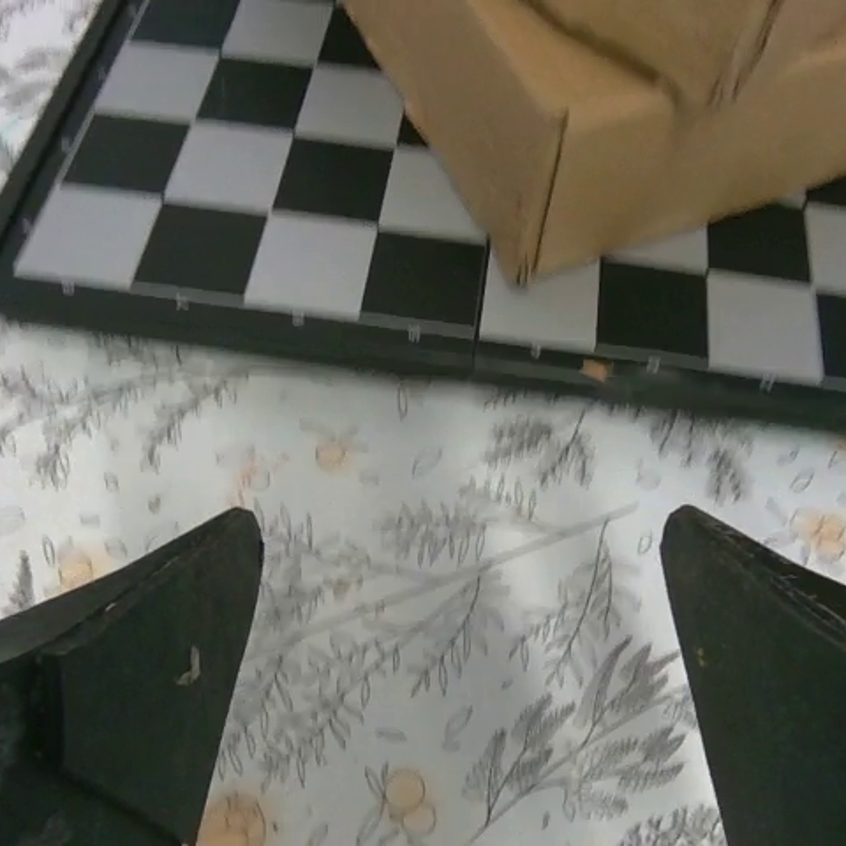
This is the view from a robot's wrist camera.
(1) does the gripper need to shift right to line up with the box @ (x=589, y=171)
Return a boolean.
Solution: True
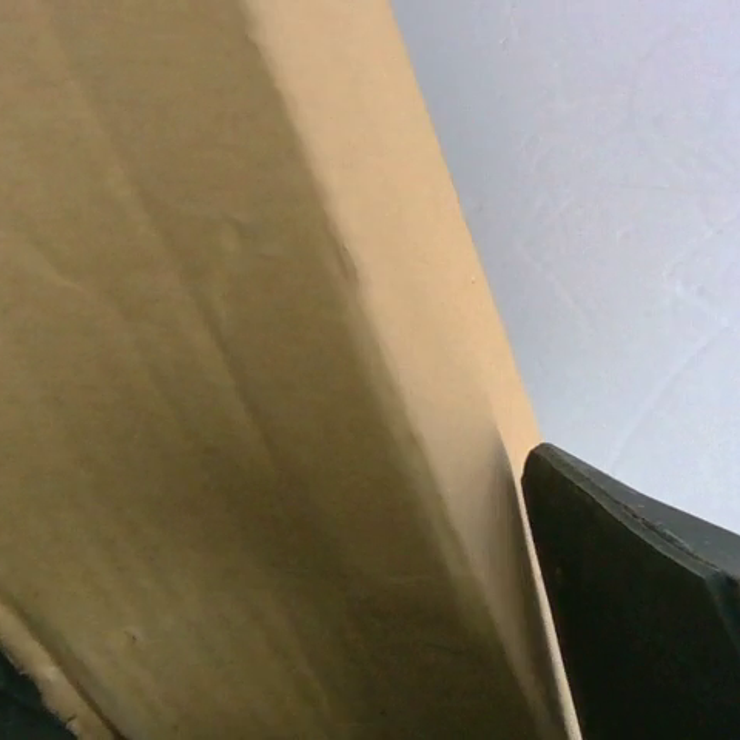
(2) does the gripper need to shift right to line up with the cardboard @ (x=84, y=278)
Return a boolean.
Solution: False
